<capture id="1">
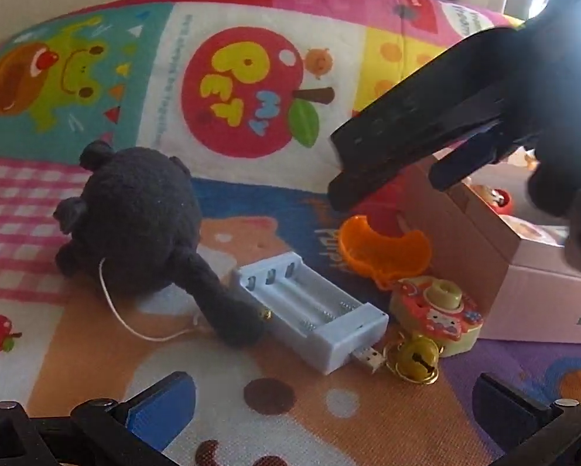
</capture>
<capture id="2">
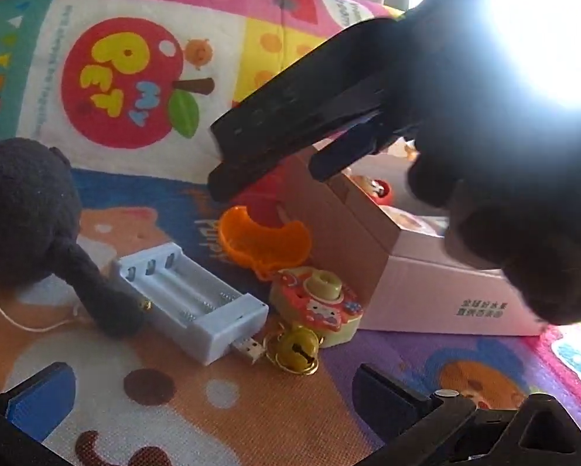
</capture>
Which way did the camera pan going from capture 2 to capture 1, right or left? left
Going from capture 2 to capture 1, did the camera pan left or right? left
